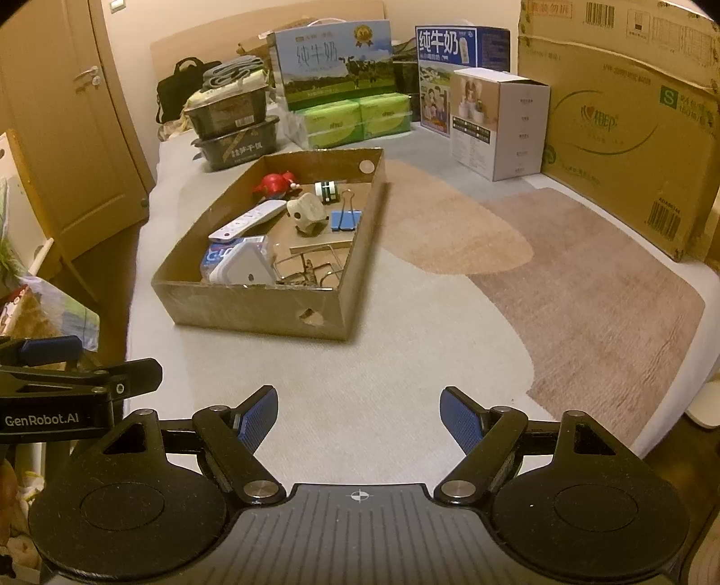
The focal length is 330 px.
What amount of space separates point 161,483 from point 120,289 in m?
1.598

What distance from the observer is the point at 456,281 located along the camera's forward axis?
357mm

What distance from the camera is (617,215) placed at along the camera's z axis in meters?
0.421

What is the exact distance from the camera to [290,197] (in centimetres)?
52.6

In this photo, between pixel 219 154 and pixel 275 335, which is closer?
pixel 275 335

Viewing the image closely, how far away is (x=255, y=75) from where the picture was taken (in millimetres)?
1056

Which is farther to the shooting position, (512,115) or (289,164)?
(289,164)

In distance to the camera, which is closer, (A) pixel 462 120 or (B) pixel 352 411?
(B) pixel 352 411

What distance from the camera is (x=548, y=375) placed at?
0.263 m

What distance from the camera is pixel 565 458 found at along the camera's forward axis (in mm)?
61

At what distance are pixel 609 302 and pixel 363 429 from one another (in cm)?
30.9

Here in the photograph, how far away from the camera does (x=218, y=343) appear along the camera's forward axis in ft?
1.074

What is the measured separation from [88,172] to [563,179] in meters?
2.113

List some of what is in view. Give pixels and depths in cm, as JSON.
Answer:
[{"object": "mat", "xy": [405, 360], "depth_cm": 29.4}]

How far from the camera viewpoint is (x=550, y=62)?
387 millimetres

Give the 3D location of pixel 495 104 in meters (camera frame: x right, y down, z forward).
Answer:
(0.213, -0.323, 0.421)

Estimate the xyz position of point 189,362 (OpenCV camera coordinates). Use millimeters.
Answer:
(-174, 52, 315)

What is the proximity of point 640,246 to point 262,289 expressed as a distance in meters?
0.525
